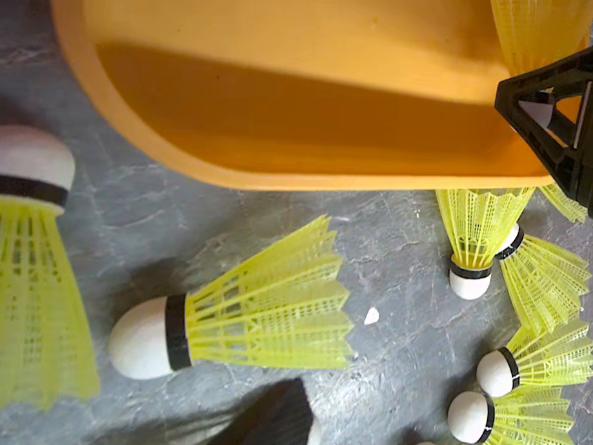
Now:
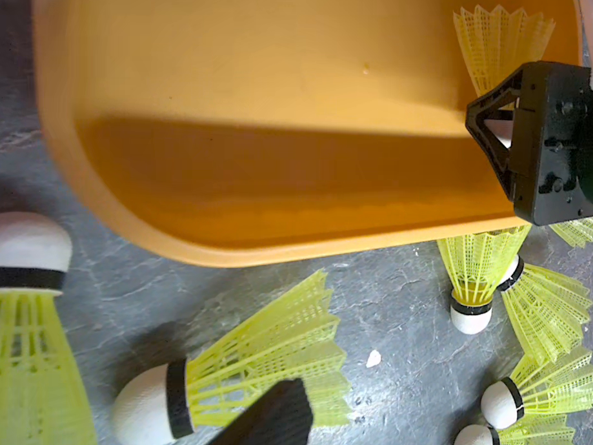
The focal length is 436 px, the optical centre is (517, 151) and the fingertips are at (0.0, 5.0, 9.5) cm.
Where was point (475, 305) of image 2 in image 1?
[475, 268]
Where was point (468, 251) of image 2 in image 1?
[469, 211]
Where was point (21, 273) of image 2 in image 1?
[25, 184]
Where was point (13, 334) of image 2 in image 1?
[14, 241]
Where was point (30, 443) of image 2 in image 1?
[29, 348]
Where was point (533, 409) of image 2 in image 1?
[528, 379]
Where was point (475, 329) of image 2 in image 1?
[473, 294]
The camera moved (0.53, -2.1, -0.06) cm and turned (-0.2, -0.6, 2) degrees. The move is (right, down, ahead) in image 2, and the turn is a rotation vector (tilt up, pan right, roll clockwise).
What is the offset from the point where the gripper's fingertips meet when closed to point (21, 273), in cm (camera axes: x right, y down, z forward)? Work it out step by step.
Same point in image 1: (25, 184)
Lens distortion: small
Without the rotation = (25, 184) rotated by (0.2, 0.6, -2) degrees = (37, 199)
Shift in y = 199 − 273 = -74 px
Pixels from centre = 199 − 151 = 48 px
Depth = (focal length × move down − pixels from centre × move ahead) / shift = (436 × (-2.1) − 48 × (-0.06)) / (-74) = (-915.6 − (-2.88)) / (-74) = -912.72 / (-74) = 12.3 cm
Right of the camera ≈ -14.1 cm
Down from the camera ≈ 3.2 cm
From the fingertips = (right, down, depth) − fingertips = (-14.1, 3.2, 12.3) − (0.0, 5.0, 9.5) = (-14.1, -1.8, 2.8) cm
Between the fingers? no
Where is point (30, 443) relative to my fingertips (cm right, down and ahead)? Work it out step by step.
Same point in image 1: (29, 348)
Lens distortion: small
Without the rotation = (29, 348) rotated by (0.2, 0.6, -2) degrees = (47, 361)
Shift in y = 361 − 443 = -82 px
Pixels from centre = 361 − 151 = 210 px
Depth = (focal length × move down − pixels from centre × move ahead) / shift = (436 × (-2.1) − 210 × (-0.06)) / (-82) = (-915.6 − (-12.6)) / (-82) = -903 / (-82) = 11.0 cm
Right of the camera ≈ -12.4 cm
Down from the camera ≈ 6.9 cm
From the fingertips = (right, down, depth) − fingertips = (-12.4, 6.9, 11.0) − (0.0, 5.0, 9.5) = (-12.4, 1.9, 1.5) cm
Between the fingers? no
